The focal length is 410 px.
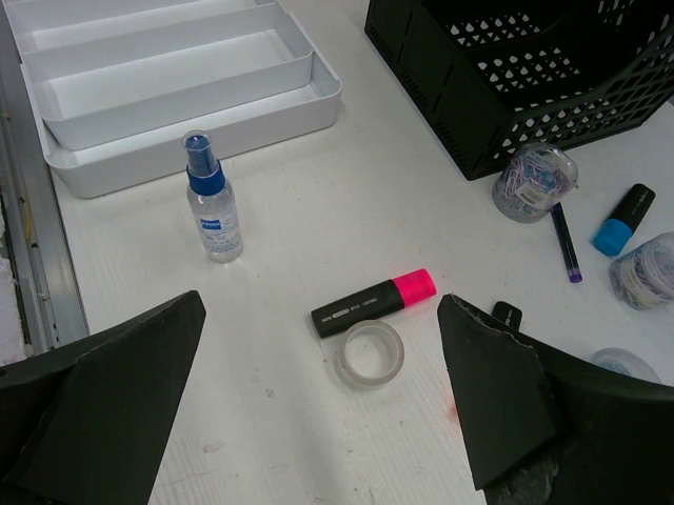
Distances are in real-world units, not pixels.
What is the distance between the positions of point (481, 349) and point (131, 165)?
1.113 ft

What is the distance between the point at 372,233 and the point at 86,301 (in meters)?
0.243

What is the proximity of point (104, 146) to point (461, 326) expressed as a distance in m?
0.388

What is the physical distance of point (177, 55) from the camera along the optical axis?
0.453 metres

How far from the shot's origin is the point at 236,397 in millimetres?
301

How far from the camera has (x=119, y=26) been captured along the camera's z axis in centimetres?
46.4

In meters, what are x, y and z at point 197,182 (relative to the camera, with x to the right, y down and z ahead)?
(-0.089, -0.049, 0.262)

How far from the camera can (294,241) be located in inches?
14.45

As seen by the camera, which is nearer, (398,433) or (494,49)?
(398,433)

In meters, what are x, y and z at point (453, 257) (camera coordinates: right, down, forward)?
(0.106, -0.001, 0.378)

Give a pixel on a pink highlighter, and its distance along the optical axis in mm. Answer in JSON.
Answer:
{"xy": [375, 303], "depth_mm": 332}

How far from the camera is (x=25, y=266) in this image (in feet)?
1.093

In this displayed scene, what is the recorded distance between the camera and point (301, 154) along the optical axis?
41.4cm

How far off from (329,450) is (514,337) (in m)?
0.228

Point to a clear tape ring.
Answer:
[370, 354]

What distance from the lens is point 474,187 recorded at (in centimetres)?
41.9

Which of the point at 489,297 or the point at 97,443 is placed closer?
the point at 97,443

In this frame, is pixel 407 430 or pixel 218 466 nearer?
pixel 218 466

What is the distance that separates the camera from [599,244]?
1.301 ft
